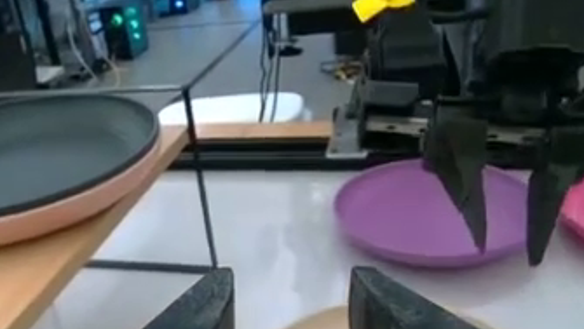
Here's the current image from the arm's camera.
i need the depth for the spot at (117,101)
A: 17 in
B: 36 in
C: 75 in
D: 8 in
A: 17 in
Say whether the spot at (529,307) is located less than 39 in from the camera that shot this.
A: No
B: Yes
B: Yes
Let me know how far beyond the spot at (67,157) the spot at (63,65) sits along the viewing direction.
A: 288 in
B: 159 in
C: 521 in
B: 159 in
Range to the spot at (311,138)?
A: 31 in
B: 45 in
A: 31 in
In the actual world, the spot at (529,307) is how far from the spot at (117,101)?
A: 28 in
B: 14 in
B: 14 in
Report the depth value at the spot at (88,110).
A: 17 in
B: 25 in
A: 17 in
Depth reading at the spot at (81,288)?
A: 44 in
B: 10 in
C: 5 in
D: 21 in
D: 21 in
